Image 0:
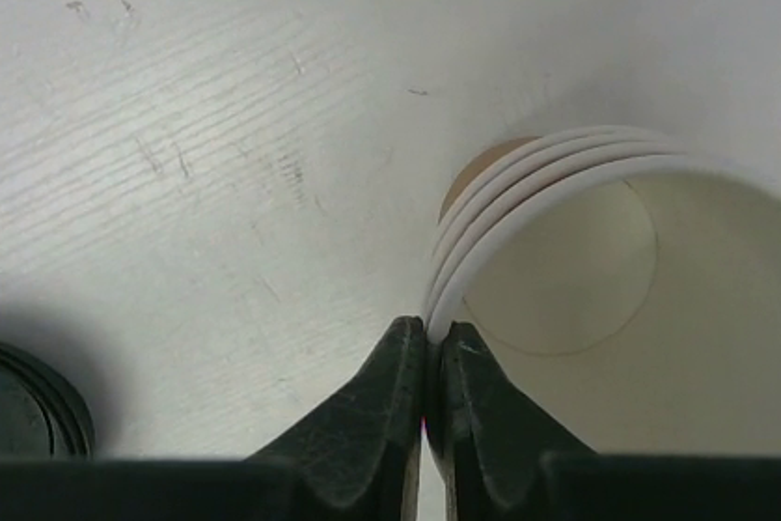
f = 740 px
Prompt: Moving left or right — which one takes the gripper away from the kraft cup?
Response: left

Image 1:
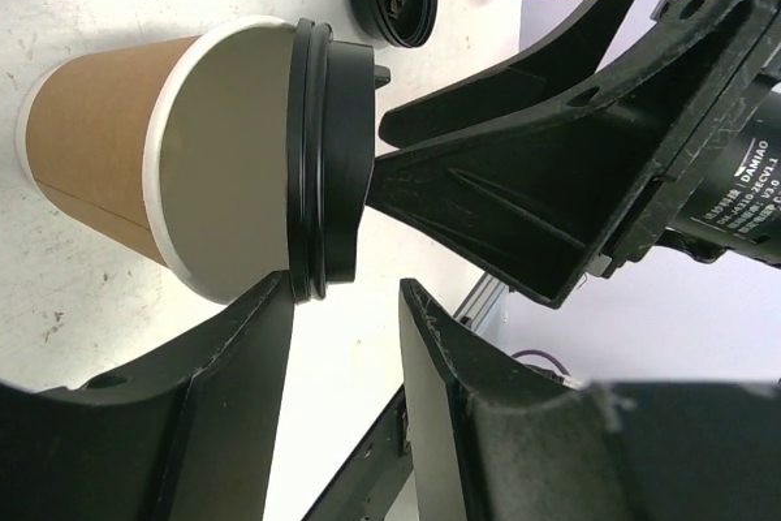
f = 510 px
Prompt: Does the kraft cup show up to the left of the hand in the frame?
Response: yes

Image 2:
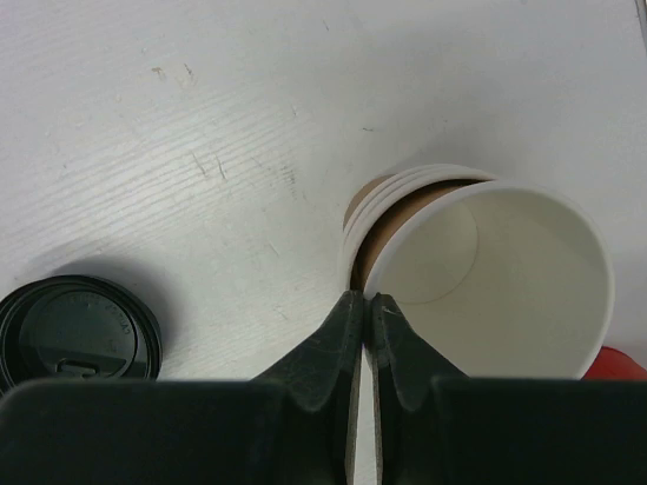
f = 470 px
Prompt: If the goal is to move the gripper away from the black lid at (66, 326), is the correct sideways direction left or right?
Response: right

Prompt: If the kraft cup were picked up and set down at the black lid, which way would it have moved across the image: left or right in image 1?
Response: right

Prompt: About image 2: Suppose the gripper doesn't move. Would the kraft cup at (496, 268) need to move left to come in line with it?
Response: yes

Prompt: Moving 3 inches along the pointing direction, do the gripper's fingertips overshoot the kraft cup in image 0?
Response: yes

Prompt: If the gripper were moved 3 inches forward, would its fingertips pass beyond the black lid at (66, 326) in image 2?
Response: yes

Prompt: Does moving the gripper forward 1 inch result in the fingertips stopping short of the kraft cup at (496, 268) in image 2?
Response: yes

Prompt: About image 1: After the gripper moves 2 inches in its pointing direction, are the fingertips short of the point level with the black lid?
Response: no

